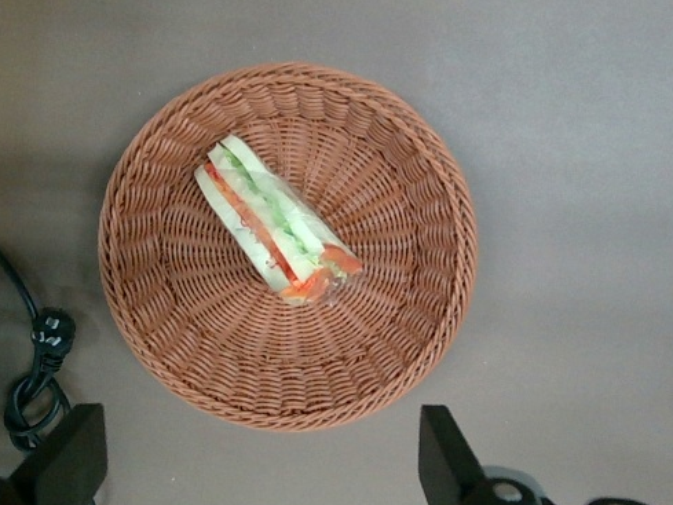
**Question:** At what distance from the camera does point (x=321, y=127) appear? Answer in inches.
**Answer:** 17.1

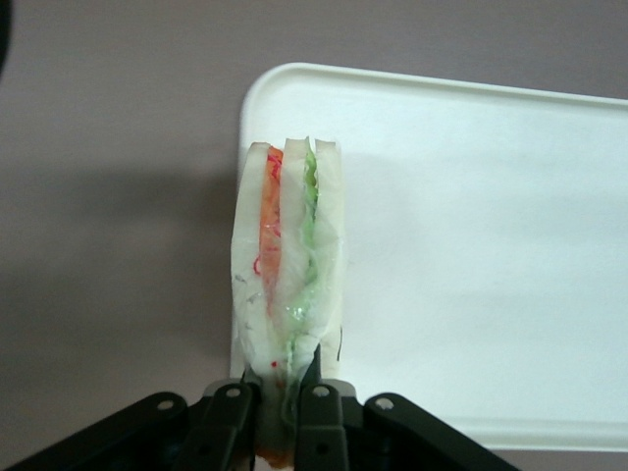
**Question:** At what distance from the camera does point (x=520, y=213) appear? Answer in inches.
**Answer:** 10.9

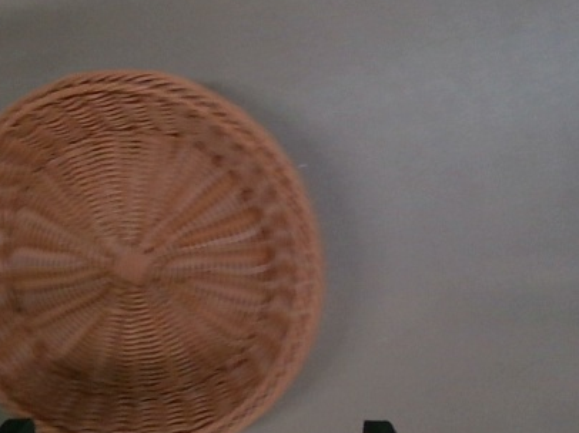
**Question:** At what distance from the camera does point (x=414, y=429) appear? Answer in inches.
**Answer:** 18.3

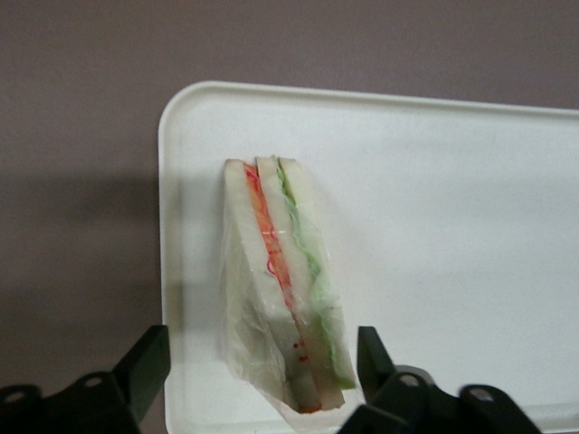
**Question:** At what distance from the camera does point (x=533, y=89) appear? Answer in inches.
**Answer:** 10.2

